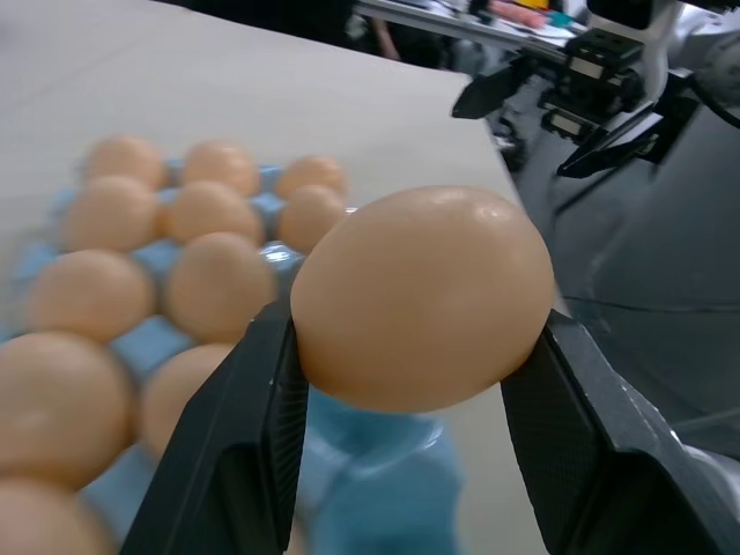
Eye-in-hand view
distance from camera to the held egg located at x=421, y=298? [inches] Just the number.
2.9
Tell me how far it is between the held egg located at x=421, y=298 and point x=596, y=411. [inches] Just the number.
1.2
Tell me by how much point x=664, y=71 is farther from the camera than point x=602, y=400. [inches] Just the number.
7.7
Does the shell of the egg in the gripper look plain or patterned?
It looks plain and smooth, with an even light brown colour and a slight sheen.
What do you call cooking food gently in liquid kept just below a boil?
Simmering
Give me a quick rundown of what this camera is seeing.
A black two-finger gripper is holding a brown egg close to the camera. Behind it, a blue tray with more brown eggs sits on a pale tabletop. Another piece of robotic hardware is visible at the upper right, with a cluttered surface in the background.
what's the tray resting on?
A pale, light-coloured tabletop
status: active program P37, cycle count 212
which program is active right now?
The active program is P37.
